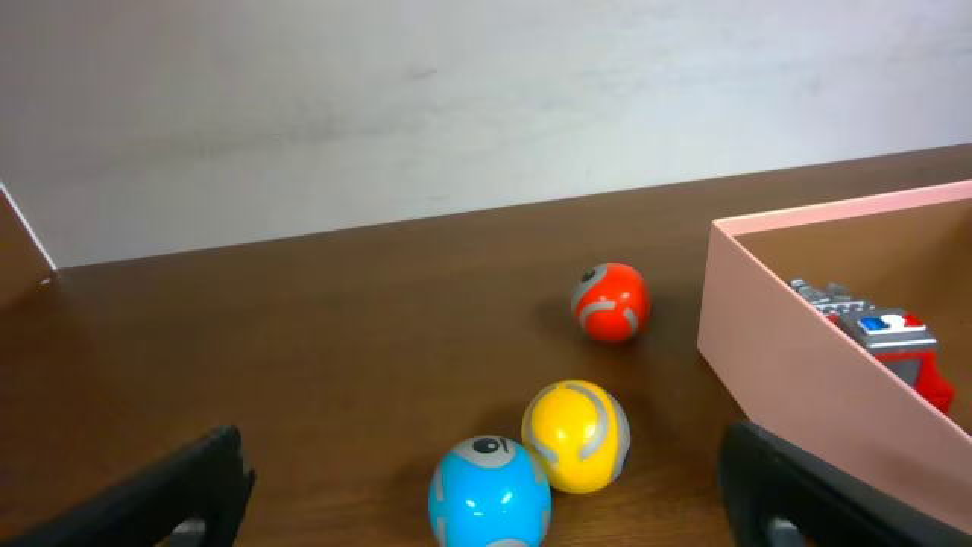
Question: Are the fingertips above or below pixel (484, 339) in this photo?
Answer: below

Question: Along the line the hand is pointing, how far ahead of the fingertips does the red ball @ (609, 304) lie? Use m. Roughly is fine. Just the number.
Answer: 0.23

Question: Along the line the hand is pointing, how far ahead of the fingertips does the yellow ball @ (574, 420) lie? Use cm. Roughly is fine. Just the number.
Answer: 12

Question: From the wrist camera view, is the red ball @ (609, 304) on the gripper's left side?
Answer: no

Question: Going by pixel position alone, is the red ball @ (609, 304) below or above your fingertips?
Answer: above

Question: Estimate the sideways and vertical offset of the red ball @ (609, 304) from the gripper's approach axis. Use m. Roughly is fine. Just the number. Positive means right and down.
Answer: [0.09, 0.10]

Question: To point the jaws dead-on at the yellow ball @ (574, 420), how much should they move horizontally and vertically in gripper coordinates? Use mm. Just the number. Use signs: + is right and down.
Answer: [44, 104]

